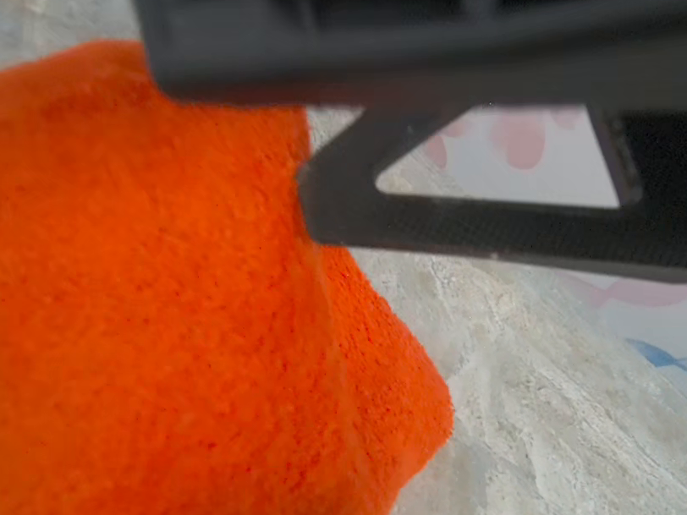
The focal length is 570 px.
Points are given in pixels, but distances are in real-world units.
| direct distance the spot at (316, 345)–the spot at (509, 412) | 146 millimeters |
| the spot at (195, 380) / the spot at (251, 430) distance | 15 millimeters |
| the spot at (585, 512) distance from lens | 219 millimeters |
| the spot at (62, 393) camera range | 106 millimeters |
